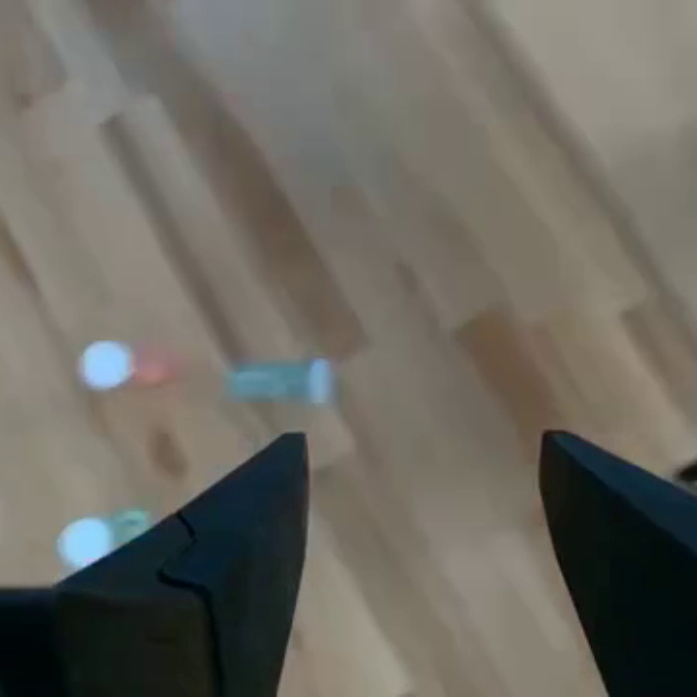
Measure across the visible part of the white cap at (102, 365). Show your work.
Real size ≈ 2.9 cm
Edge pixels: (80, 365), (132, 365)
Size in pixels = 132 - 80 = 52 px
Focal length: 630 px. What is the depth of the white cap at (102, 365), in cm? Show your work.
Distance from the camera = focal length * real size / size in pixels = 630 * 2.9 / 52 = 35.1 cm
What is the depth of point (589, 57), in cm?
24.8
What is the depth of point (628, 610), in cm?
7.8
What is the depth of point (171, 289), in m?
0.41
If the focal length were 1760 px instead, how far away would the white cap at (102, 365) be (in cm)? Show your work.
Distance from the camera = focal length * real size / size in pixels = 1760 * 2.9 / 52 = 98.2 cm
